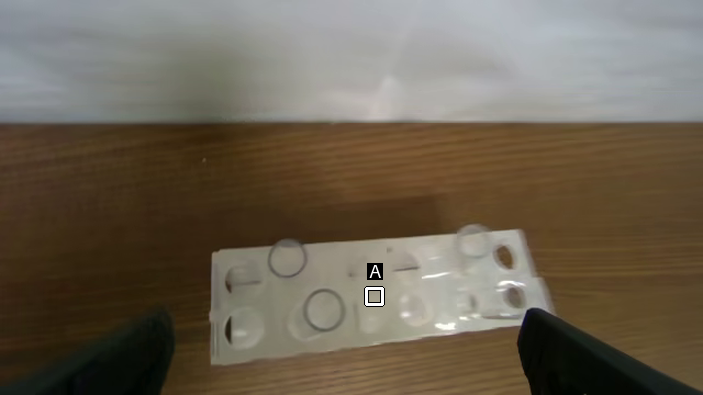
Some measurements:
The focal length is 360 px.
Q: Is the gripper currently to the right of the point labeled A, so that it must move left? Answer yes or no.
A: no
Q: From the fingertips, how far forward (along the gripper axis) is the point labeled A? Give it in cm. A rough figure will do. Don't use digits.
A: eight centimetres
